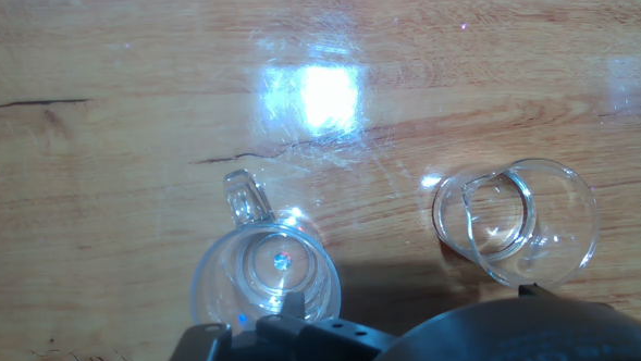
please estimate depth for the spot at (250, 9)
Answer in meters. 0.425 meters, roughly.
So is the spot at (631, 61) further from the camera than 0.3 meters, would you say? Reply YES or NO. YES
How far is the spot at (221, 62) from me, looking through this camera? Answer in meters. Depth: 0.426 meters.
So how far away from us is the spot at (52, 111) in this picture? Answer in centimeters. That's 42.8 centimeters.
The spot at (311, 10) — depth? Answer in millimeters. Maybe 424 millimeters.
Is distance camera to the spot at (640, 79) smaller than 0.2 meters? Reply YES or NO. NO
